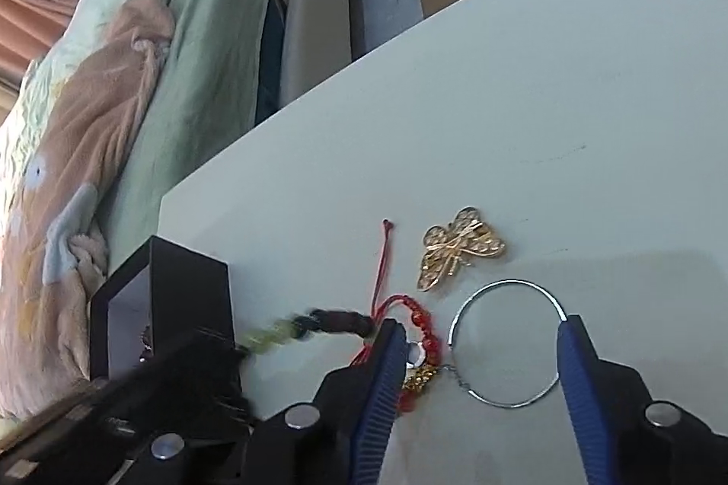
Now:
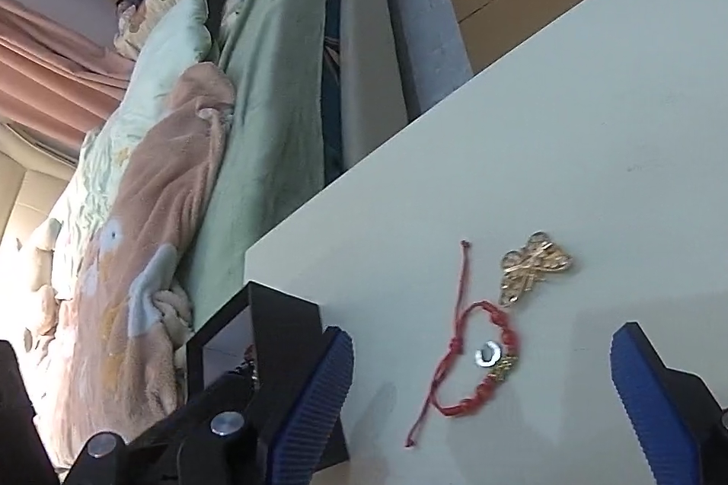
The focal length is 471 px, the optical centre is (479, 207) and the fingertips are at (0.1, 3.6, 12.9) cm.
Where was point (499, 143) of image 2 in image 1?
[435, 101]
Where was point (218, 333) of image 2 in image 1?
[124, 287]
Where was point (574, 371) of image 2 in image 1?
[501, 361]
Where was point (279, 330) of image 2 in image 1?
[178, 291]
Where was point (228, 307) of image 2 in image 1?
[131, 261]
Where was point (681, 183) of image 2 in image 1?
[638, 167]
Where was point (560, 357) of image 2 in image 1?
[485, 347]
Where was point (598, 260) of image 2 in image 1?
[533, 244]
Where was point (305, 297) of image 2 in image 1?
[213, 255]
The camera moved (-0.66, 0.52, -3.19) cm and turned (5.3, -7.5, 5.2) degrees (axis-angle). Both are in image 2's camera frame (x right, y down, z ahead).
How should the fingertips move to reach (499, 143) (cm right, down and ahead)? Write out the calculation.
Same point in image 1: (435, 101)
Lens distortion: small
With the camera's turn undone = (435, 101) rotated by (-5.3, 7.5, -5.2) degrees = (490, 148)
Shift in x = 490 - 499 = -9 px, too small to triangulate
Depth by eye ≈ 27.6 cm
Right of the camera = (x - centre x) * depth / focal length = (499 - 479) * 27.6 / 471 = 1.2 cm
Down from the camera = (y - centre y) * depth / focal length = (143 - 207) * 27.6 / 471 = -3.8 cm
Offset = (right, down, depth) - fingertips = (1.2, -3.8, 27.6) - (0.1, 3.6, 12.9) = (1.1, -7.4, 14.7) cm
Would closing now pinch that exact spot? no
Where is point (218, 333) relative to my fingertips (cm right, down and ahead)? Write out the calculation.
Same point in image 1: (124, 287)
Lens distortion: too large to triangulate
Depth by eye ≈ 30.2 cm
Right of the camera ≈ -19.4 cm
Down from the camera ≈ 9.4 cm
Offset = (right, down, depth) - fingertips = (-19.4, 9.4, 30.2) - (0.1, 3.6, 12.9) = (-19.5, 5.8, 17.3) cm
Would closing now pinch that exact spot? no
